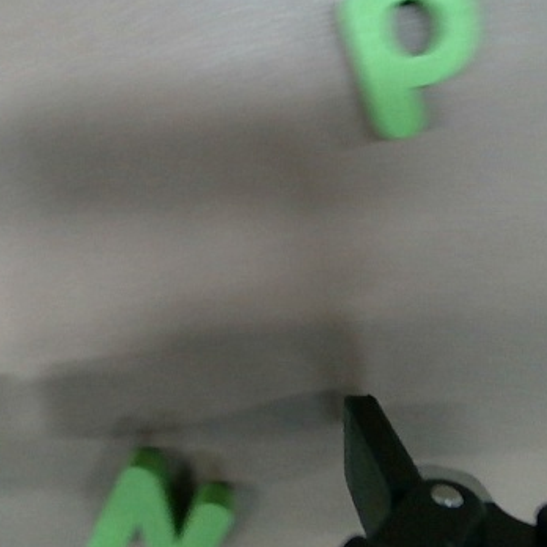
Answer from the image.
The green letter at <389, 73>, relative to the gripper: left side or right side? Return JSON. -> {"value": "right"}
